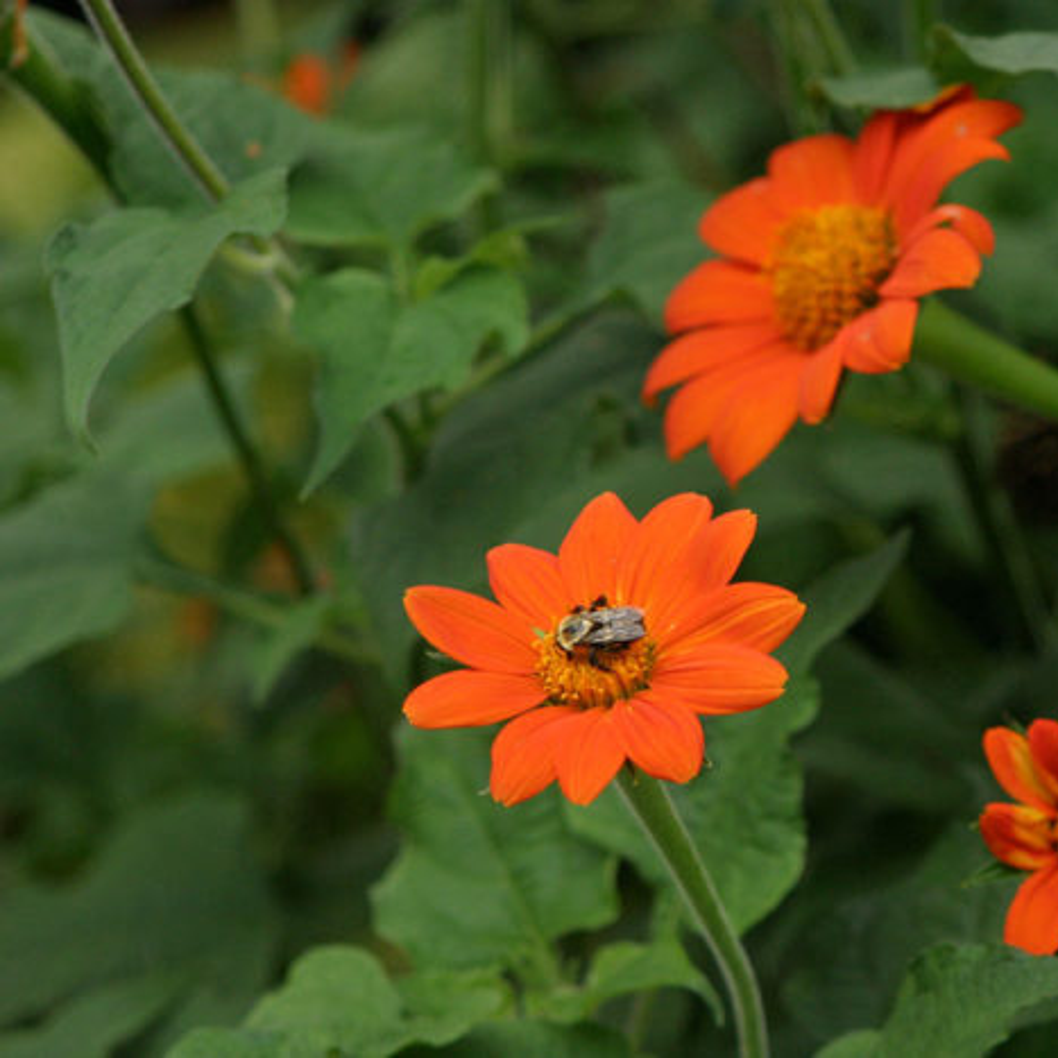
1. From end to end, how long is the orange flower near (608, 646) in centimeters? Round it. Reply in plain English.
5 cm or so.
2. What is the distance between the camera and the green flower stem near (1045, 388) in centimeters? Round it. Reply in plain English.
Looks like 41 cm.
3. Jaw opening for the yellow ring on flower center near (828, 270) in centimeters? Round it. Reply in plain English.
2 cm, roughly.
